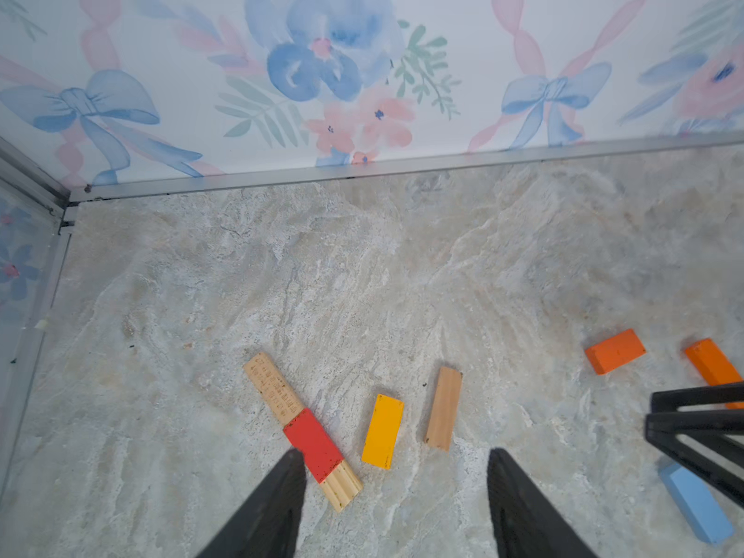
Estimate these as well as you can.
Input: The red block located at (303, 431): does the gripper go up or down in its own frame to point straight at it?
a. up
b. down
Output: b. down
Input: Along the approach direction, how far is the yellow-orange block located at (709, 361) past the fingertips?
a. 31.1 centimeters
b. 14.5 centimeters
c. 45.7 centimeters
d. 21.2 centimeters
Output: d. 21.2 centimeters
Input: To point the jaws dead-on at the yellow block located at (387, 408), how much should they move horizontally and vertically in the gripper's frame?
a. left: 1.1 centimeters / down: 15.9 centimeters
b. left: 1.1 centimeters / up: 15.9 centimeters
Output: a. left: 1.1 centimeters / down: 15.9 centimeters
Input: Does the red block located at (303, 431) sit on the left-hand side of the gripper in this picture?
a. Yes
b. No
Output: a. Yes
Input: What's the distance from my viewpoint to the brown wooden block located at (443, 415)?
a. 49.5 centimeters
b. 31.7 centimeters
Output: b. 31.7 centimeters
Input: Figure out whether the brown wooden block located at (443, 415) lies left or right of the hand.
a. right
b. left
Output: a. right
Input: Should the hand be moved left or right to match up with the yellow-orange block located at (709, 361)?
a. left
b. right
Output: b. right
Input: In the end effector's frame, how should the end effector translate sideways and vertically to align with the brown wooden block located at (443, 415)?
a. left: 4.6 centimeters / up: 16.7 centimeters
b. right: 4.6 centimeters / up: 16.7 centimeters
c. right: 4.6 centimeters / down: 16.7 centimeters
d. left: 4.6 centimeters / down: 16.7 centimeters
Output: c. right: 4.6 centimeters / down: 16.7 centimeters
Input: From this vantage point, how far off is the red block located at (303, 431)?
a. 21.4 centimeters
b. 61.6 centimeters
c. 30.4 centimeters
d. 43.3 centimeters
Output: c. 30.4 centimeters
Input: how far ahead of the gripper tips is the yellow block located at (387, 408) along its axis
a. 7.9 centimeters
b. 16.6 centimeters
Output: b. 16.6 centimeters
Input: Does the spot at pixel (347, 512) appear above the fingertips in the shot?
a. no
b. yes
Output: a. no
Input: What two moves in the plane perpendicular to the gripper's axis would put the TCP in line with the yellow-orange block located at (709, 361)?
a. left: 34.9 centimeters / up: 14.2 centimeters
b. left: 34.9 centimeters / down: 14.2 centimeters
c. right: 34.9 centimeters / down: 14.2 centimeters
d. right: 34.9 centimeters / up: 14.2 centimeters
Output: c. right: 34.9 centimeters / down: 14.2 centimeters
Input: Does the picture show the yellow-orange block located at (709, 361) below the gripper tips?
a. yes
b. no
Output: b. no
